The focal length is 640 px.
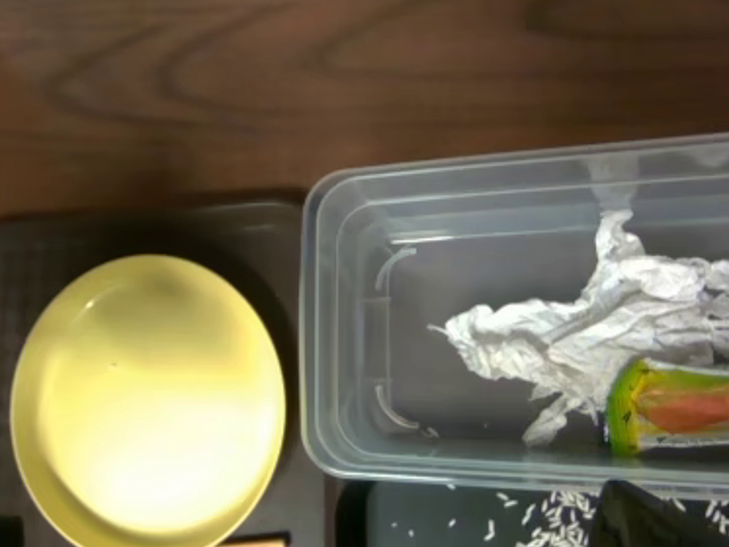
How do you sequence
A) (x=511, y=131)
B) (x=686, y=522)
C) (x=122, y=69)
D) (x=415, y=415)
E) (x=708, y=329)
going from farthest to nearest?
(x=122, y=69) → (x=511, y=131) → (x=415, y=415) → (x=708, y=329) → (x=686, y=522)

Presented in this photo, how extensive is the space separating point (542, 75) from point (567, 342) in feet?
0.520

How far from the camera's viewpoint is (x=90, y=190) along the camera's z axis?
42.3 centimetres

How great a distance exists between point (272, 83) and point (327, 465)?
259 mm

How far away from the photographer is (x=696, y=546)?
3.08 inches

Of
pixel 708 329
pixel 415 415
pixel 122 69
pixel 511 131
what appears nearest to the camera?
pixel 708 329

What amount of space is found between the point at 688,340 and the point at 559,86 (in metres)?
0.157

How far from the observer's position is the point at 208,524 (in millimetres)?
360

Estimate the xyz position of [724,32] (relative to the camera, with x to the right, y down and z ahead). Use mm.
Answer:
(189, -128, 373)

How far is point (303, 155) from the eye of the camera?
0.400 meters

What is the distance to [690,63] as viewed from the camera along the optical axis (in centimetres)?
37.3

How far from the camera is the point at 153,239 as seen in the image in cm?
40.5

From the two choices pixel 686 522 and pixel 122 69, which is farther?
pixel 122 69

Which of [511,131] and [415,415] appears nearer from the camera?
[415,415]

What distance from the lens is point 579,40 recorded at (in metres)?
0.385

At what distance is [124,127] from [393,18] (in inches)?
7.62

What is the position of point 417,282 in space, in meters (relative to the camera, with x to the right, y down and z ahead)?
(0.029, 0.005, 0.370)

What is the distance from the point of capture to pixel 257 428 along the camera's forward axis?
0.368 m

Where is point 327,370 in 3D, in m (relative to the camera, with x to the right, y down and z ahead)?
(-0.017, 0.042, 0.273)

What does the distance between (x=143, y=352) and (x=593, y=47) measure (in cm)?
32.1

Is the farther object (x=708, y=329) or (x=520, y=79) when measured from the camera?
(x=520, y=79)

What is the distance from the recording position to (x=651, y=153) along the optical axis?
0.302 metres

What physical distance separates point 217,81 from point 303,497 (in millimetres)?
272
